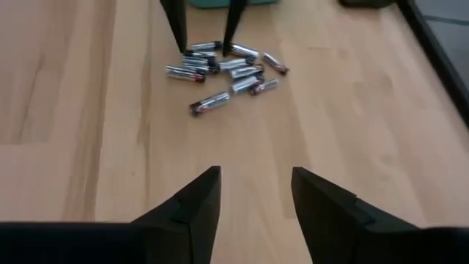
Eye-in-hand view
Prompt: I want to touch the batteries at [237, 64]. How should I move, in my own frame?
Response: 1cm left, 3cm up, 23cm forward.

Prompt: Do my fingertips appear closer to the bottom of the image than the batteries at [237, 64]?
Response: Yes.

